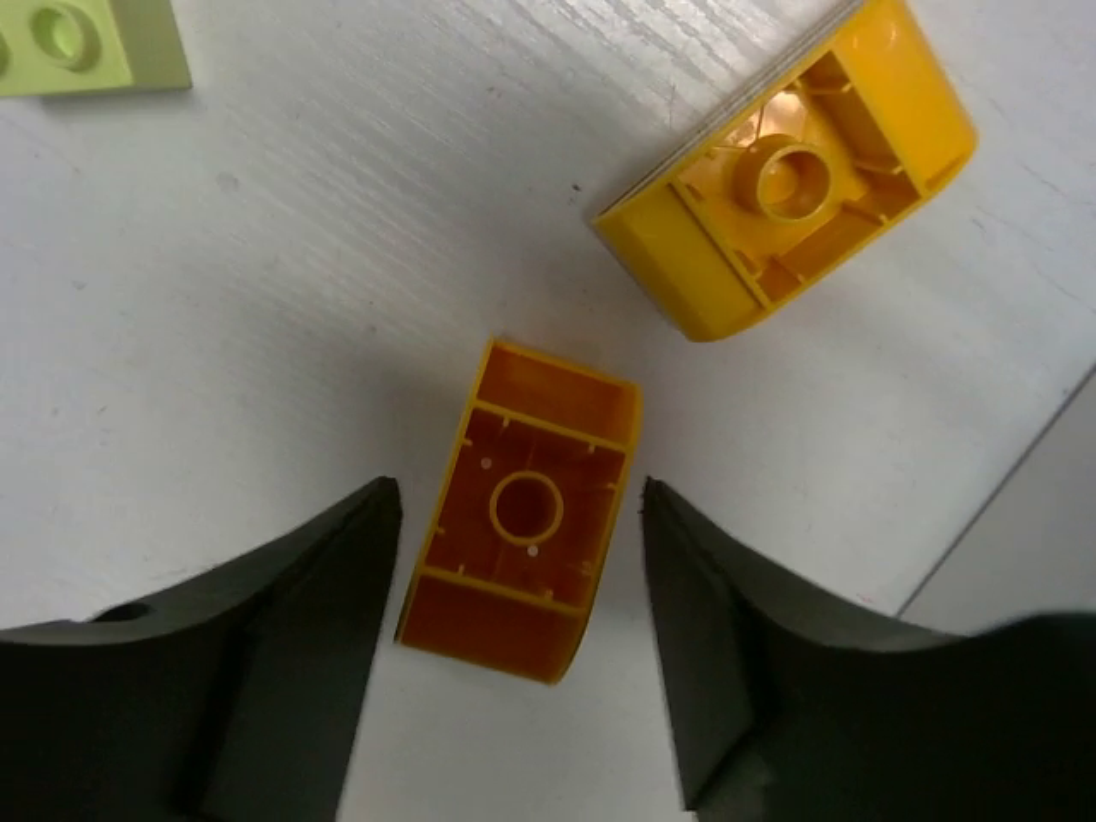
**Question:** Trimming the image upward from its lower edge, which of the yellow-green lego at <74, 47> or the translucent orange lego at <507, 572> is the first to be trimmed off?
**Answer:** the translucent orange lego

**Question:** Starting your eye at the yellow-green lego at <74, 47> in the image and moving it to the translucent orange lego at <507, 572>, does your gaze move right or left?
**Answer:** right

